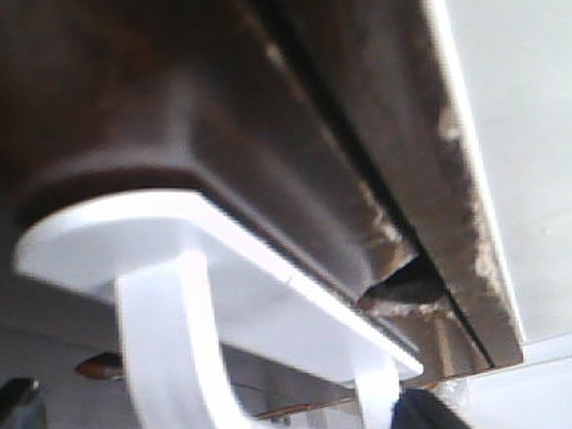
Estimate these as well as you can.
Q: Between the spot at <281, 144> and the spot at <21, 67>, which is at greater depth?
a. the spot at <21, 67>
b. the spot at <281, 144>
A: b. the spot at <281, 144>
Q: Between the spot at <169, 28> and the spot at <327, 148>, which is at greater depth?
a. the spot at <169, 28>
b. the spot at <327, 148>
A: b. the spot at <327, 148>
Q: Between the spot at <568, 71> and the spot at <145, 102>, which is at greater depth?
a. the spot at <568, 71>
b. the spot at <145, 102>
A: a. the spot at <568, 71>
Q: the depth at the spot at <67, 264>?
a. 10.4 cm
b. 7.3 cm
A: a. 10.4 cm
Q: Checking: how far is the spot at <327, 148> from the spot at <67, 264>?
a. 4.1 cm
b. 8.5 cm
c. 17.5 cm
A: a. 4.1 cm
